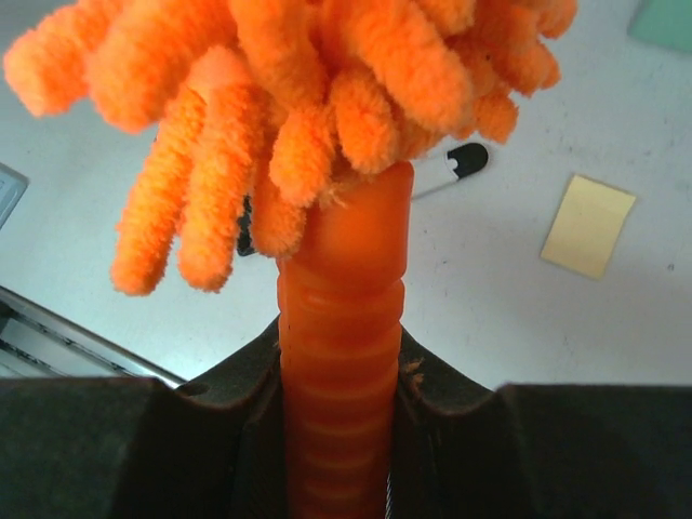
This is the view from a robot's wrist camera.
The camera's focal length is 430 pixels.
Quick one: depth of the point at x=444, y=168?

roughly 37.2 cm

Depth-wise, the yellow note at x=586, y=226 or the point at x=382, y=425: which comes first?

the point at x=382, y=425

Along the viewing direction, how far away is the ribbed handle at x=344, y=325?

roughly 7.9 cm

I need to know which is nearer the camera, the point at x=675, y=324 or the point at x=49, y=473.

the point at x=49, y=473

Depth to the point at x=444, y=196, please.

roughly 38.4 cm

The point at x=305, y=131 vs the point at x=623, y=40: is the first one nearer the camera? (yes/no)

yes

